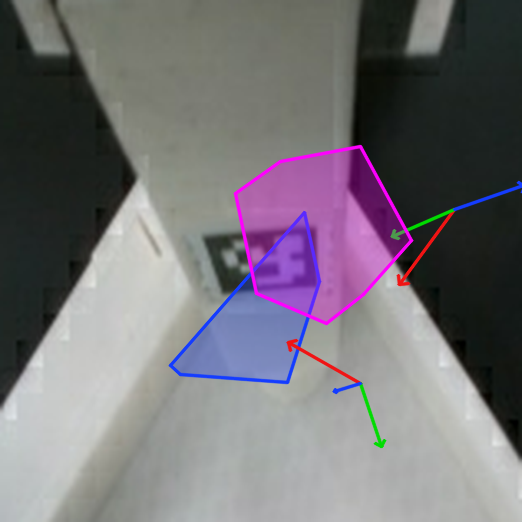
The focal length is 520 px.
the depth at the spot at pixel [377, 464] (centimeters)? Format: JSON {"estimate_cm": 16.6}
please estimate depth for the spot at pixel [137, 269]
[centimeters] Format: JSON {"estimate_cm": 16.2}
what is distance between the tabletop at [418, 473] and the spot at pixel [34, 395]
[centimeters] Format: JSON {"estimate_cm": 12.0}
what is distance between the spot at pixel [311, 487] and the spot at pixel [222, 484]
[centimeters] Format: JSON {"estimate_cm": 3.0}
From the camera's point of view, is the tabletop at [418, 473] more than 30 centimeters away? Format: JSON {"estimate": false}
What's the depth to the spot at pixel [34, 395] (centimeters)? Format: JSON {"estimate_cm": 16.1}
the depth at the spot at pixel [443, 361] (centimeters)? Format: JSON {"estimate_cm": 14.1}
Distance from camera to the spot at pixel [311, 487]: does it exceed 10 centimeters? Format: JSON {"estimate": true}
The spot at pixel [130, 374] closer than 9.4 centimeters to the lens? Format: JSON {"estimate": false}
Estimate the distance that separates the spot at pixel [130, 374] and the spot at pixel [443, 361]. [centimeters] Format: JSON {"estimate_cm": 9.1}
